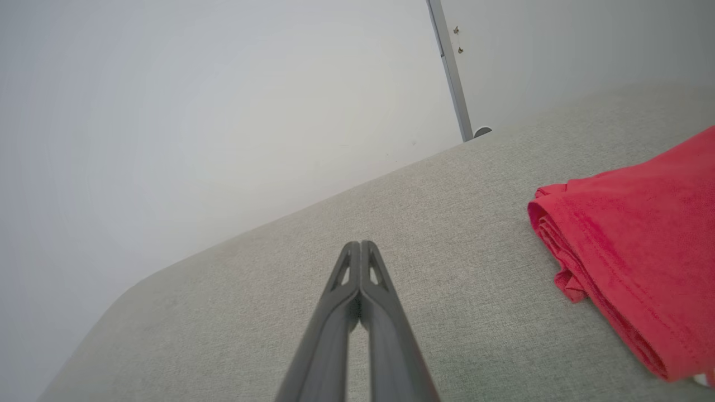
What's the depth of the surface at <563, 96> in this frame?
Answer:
roughly 0.597 meters
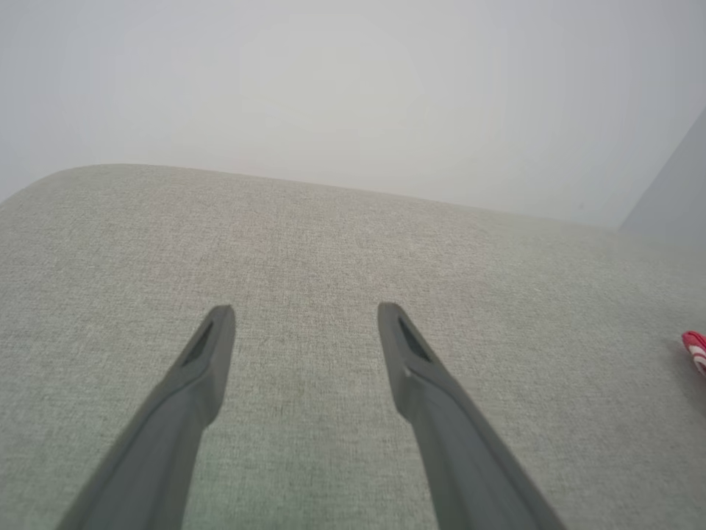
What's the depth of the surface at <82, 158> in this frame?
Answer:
roughly 0.532 meters
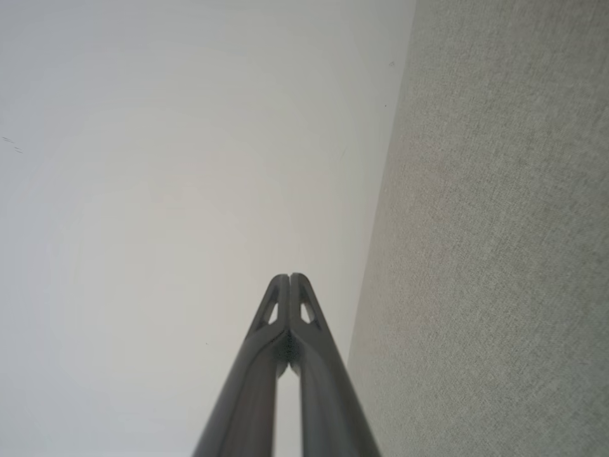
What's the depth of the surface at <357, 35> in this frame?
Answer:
roughly 0.510 meters
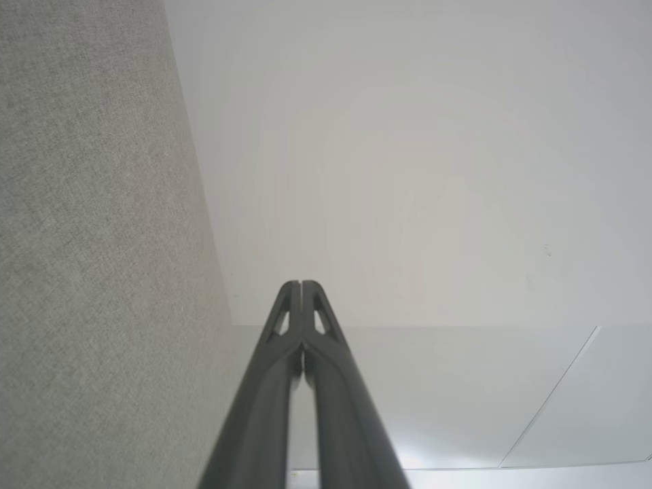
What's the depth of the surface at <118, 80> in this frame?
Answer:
roughly 0.208 meters
